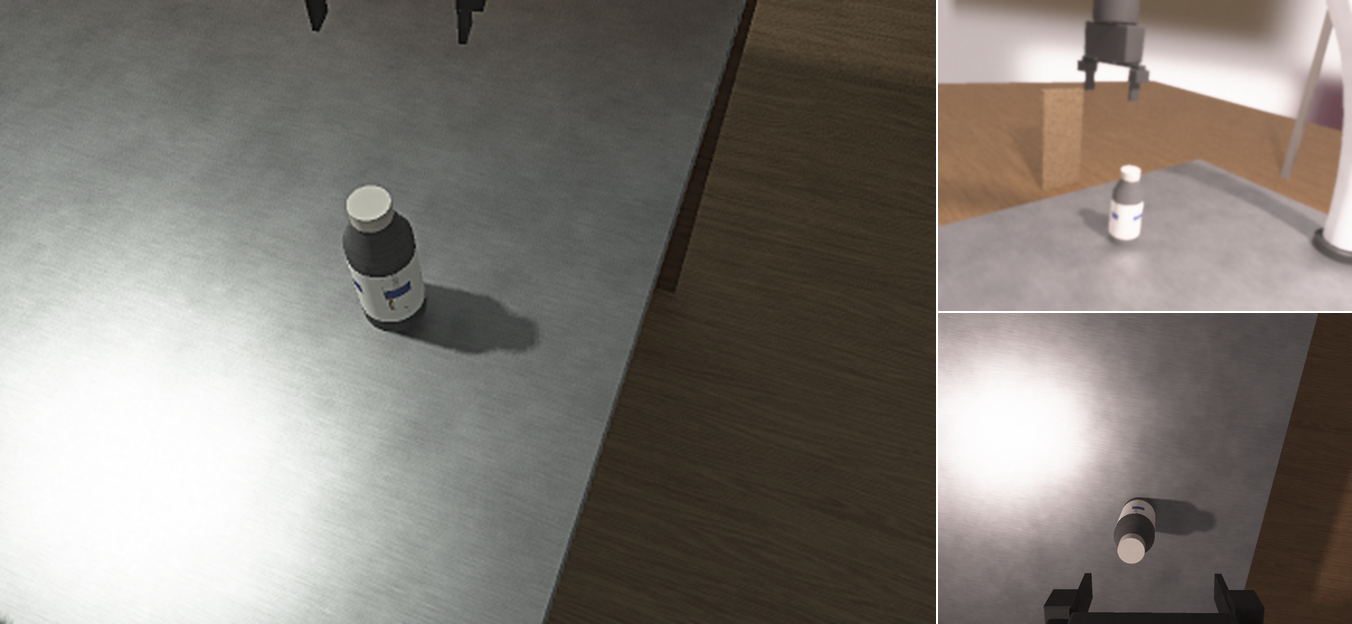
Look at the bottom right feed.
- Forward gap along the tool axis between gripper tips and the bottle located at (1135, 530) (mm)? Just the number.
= 136
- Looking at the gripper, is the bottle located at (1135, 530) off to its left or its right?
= left
